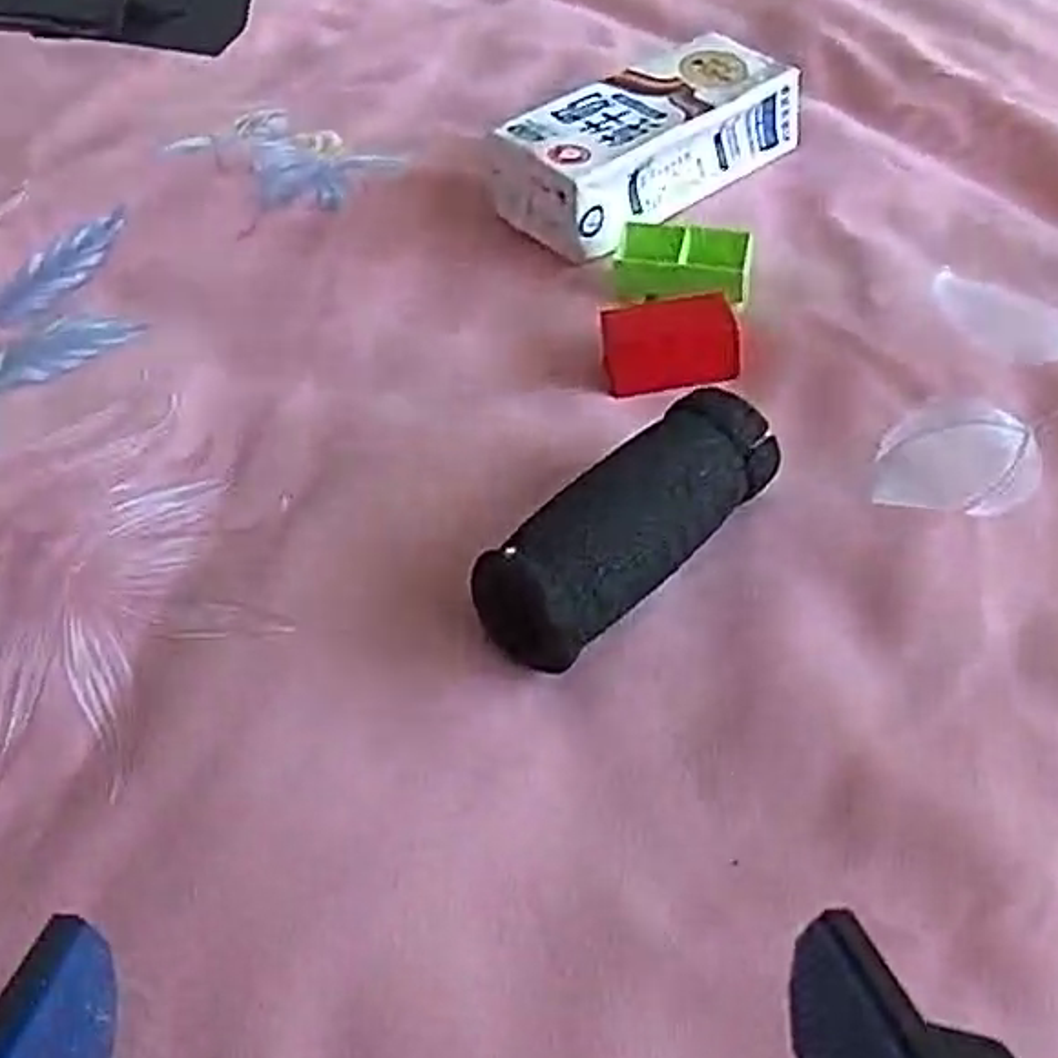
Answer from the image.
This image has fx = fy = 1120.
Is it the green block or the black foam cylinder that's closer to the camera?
black foam cylinder

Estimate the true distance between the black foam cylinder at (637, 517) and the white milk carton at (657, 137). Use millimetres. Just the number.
177

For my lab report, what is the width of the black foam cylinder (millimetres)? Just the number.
32

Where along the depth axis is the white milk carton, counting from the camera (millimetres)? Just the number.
355

